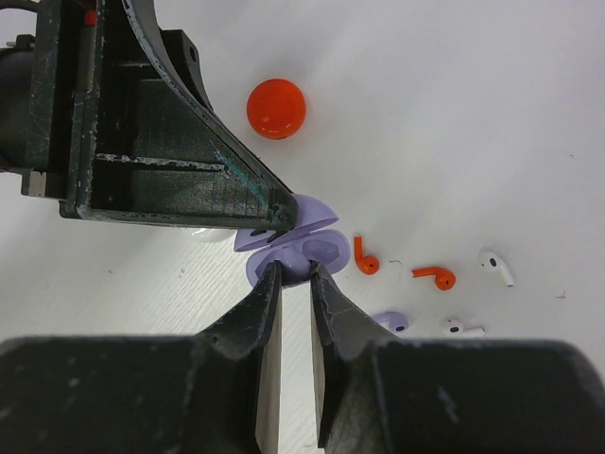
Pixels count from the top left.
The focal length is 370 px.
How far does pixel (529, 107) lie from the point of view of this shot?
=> Pixel (529, 107) sits about 286 millimeters away.
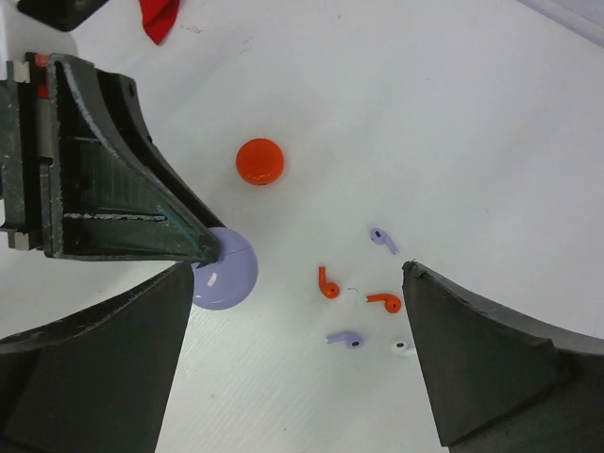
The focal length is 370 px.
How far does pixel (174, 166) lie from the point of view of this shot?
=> Pixel (174, 166) sits about 388 millimeters away.
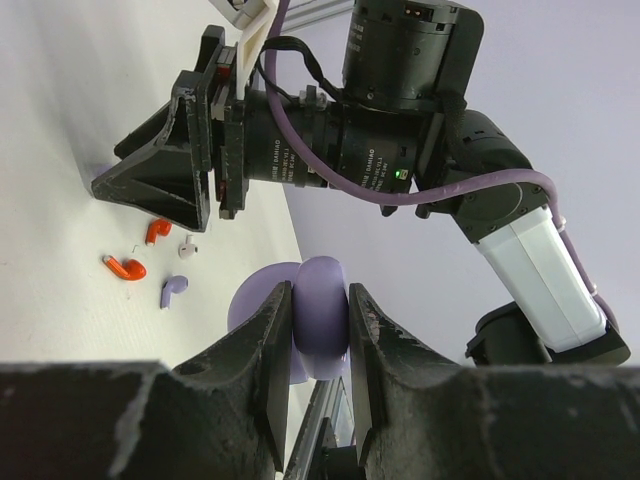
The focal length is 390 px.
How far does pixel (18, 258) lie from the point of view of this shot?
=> Pixel (18, 258) sits about 200 millimeters away.
